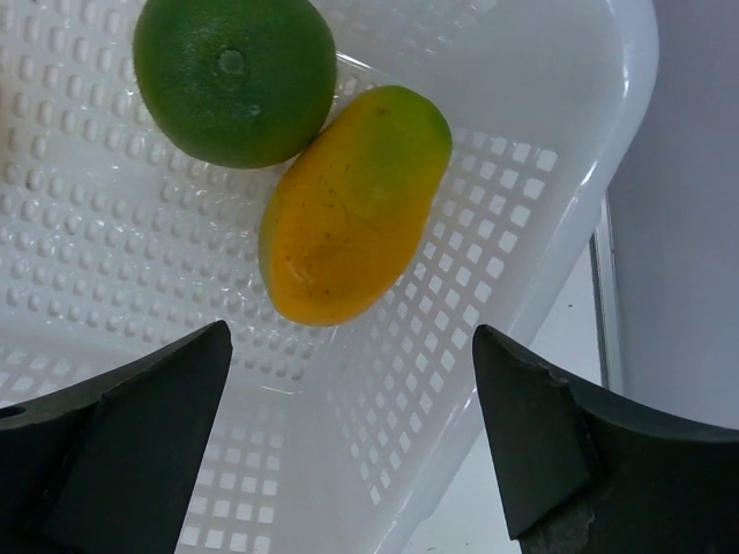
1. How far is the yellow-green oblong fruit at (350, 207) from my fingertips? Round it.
Distance is 5 centimeters.
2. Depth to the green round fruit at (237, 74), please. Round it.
Depth: 15 centimeters.
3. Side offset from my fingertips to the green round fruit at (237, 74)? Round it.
Best guess: 4 centimeters left.
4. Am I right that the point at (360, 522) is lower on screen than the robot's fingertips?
Yes.
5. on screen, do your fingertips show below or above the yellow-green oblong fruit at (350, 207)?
The fingertips appear below the yellow-green oblong fruit at (350, 207) in the 2D image.
